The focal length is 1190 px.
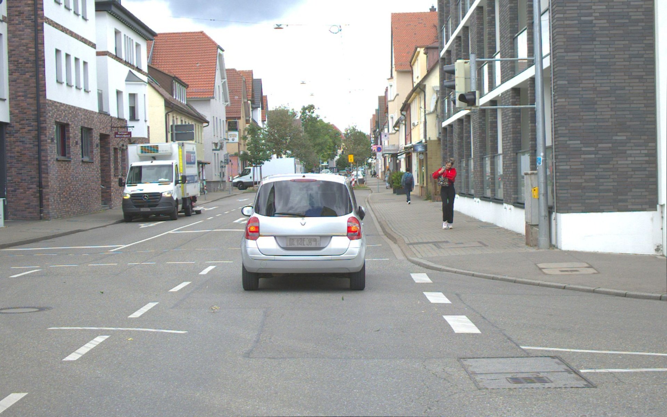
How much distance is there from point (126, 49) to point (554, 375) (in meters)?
49.6

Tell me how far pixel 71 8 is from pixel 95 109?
514 centimetres

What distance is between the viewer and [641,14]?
820 inches

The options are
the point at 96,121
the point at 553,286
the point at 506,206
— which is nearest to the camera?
the point at 553,286

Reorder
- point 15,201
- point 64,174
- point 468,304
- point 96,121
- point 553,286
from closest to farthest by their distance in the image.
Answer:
point 468,304, point 553,286, point 15,201, point 64,174, point 96,121

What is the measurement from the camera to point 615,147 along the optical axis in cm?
2086

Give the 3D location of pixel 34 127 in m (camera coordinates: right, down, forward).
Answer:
(-10.68, -2.76, 42.90)

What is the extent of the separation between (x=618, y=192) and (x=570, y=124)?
1459 millimetres

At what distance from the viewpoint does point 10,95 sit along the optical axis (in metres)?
42.3

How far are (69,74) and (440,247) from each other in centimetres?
2588

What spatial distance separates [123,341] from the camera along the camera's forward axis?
1088cm

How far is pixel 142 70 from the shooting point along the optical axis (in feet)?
201

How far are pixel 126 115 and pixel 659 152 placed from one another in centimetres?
3902

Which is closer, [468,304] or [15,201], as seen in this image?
[468,304]

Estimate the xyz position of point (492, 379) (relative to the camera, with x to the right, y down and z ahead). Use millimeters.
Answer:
(1196, 1293, 8836)

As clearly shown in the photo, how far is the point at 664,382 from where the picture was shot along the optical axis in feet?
28.4

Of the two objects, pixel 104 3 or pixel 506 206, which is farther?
pixel 104 3

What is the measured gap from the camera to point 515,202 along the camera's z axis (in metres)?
29.1

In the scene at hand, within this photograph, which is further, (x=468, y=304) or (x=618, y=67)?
(x=618, y=67)

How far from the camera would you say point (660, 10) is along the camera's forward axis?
20.8 m

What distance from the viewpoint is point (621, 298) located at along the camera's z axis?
15.6m

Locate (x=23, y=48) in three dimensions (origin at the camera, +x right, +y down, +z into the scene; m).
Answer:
(-11.07, -5.55, 42.84)

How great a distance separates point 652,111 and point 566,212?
7.60ft
